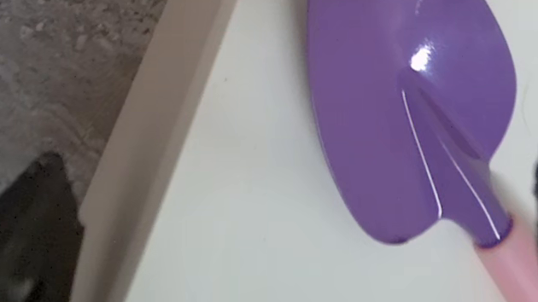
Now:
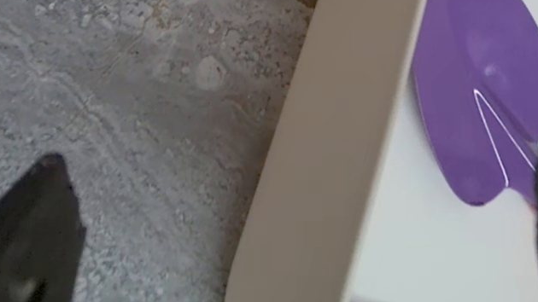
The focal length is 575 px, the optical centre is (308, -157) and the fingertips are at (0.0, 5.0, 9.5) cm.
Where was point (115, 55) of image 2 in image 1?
[117, 81]
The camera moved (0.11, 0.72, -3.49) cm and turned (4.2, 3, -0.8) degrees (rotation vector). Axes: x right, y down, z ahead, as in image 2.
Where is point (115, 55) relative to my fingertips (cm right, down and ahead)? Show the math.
Match in image 1: (117, 81)
Lens distortion: small
With the camera's turn undone = (117, 81) rotated by (-4.2, -3, 0.8) degrees = (72, 134)
Parallax in y = 134 - 55 = 79 px
Pixels from centre = 134 - (-157) = 291 px
Depth = (focal length × move down - pixels from centre × move ahead) / parallax = (575 × 0.72 - 291 × (-3.49)) / 79 = (414 - (-1015.59)) / 79 = 1429.59 / 79 = 18.1 cm
Right of the camera ≈ -6.1 cm
Down from the camera ≈ 6.3 cm
Offset = (right, down, depth) - fingertips = (-6.1, 6.3, 18.1) - (0.0, 5.0, 9.5) = (-6.1, 1.3, 8.6) cm
Between the fingers? no
